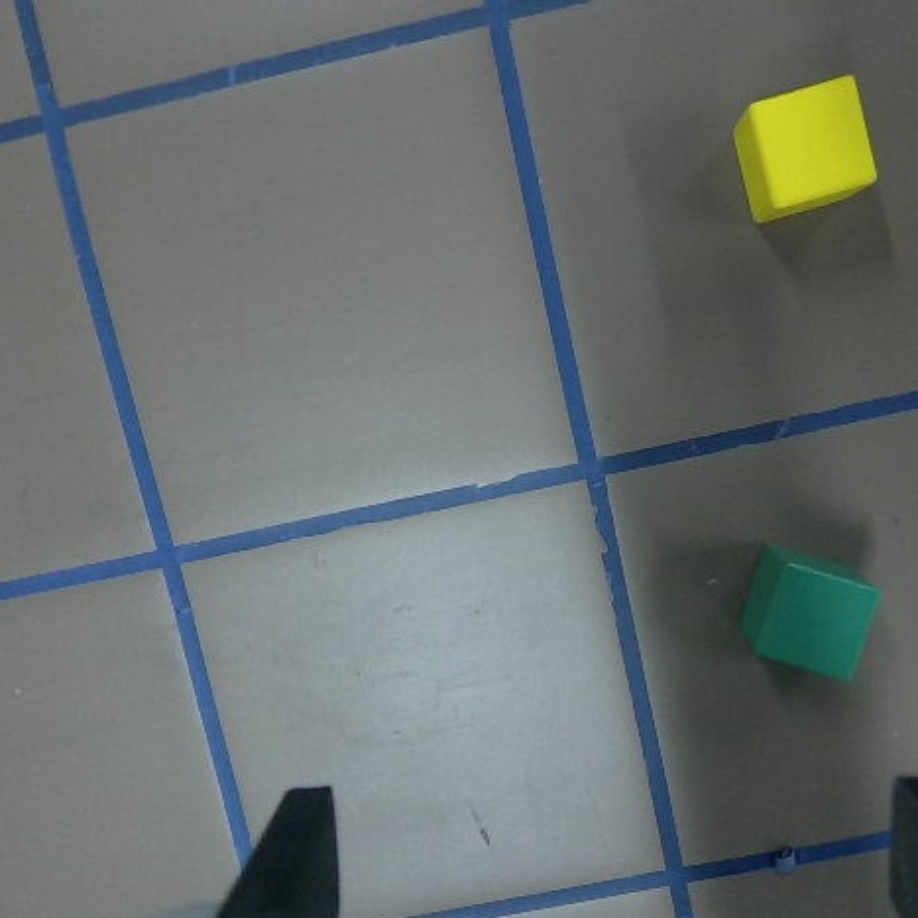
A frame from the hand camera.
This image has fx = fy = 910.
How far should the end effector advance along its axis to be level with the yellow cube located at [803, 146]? Around 278 mm forward.
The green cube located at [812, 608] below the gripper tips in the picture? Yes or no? No.
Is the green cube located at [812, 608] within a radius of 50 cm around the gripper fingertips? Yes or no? Yes.
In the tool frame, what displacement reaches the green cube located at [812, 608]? In the gripper frame, the offset from the fingertips to the green cube located at [812, 608] is 124 mm right, 39 mm down and 287 mm forward.
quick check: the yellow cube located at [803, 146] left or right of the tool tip My answer: right.
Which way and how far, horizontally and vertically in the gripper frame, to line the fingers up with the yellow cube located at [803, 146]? The gripper should go 110 mm right and 181 mm up.
